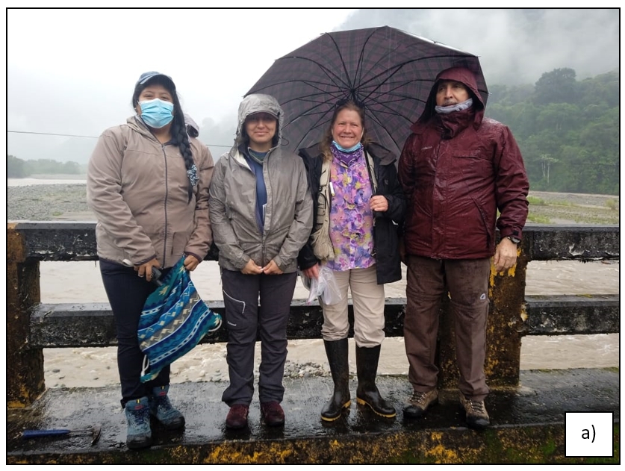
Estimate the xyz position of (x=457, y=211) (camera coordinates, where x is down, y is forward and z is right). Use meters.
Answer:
(-0.14, 2.70, 0.86)

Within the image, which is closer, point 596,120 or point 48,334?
point 48,334

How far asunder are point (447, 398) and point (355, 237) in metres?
1.31

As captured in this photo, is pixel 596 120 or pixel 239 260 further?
pixel 596 120

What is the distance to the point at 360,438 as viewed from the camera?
104 inches

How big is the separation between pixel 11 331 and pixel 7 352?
0.47ft

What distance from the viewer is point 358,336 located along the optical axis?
9.73 ft

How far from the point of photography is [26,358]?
2.94 metres

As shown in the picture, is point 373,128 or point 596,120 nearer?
point 373,128

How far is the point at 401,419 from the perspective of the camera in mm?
2846

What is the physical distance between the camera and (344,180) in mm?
2875

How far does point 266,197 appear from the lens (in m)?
2.69

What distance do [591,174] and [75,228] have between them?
58211 mm

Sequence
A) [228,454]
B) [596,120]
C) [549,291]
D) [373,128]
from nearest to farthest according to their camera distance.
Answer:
[228,454]
[373,128]
[549,291]
[596,120]

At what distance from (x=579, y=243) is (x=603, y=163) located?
56536 mm

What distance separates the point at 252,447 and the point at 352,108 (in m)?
2.10

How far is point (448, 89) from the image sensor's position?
273 centimetres

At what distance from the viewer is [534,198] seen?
42125 millimetres

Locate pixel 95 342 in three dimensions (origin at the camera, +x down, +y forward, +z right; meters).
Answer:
(0.69, 2.93, -1.40)

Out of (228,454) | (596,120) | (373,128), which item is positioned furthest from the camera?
(596,120)

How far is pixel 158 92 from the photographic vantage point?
262 cm

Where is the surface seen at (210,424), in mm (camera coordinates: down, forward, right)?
(1147, 2756, -616)

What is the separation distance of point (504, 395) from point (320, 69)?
2.57 meters
